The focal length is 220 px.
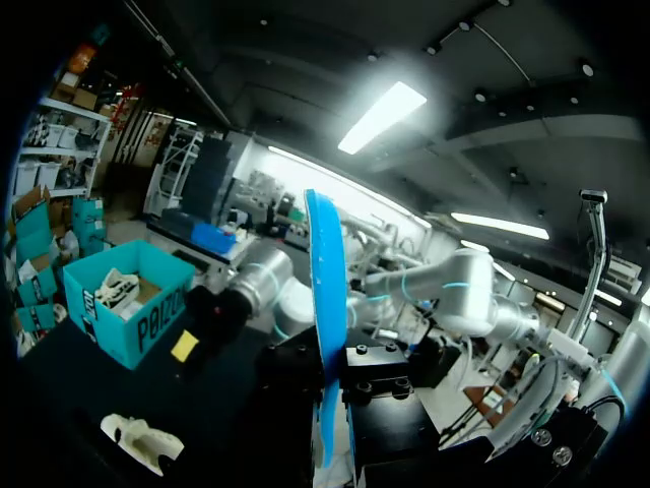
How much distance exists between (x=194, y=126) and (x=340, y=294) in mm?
5409

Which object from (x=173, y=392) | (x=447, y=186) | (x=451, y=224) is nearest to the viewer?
(x=173, y=392)

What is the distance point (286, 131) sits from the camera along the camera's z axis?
14.708 ft

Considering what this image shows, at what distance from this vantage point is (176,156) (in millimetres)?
3444

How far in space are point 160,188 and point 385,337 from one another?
5035 millimetres

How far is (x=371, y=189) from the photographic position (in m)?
4.967

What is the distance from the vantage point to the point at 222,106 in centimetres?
342.6

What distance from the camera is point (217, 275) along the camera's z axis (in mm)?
1289

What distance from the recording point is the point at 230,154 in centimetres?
157.9

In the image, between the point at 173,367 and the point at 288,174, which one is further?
the point at 288,174

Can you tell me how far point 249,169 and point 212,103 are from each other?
1960mm

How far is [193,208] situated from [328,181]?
3833mm

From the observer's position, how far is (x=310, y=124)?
157.63 inches

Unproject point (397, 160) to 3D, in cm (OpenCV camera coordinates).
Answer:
(120.7, -162.3, 352.4)

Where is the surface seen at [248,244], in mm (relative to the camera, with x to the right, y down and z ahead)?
(-780, -51, 1929)

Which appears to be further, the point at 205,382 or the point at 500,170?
the point at 500,170

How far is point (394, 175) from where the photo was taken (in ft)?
15.985
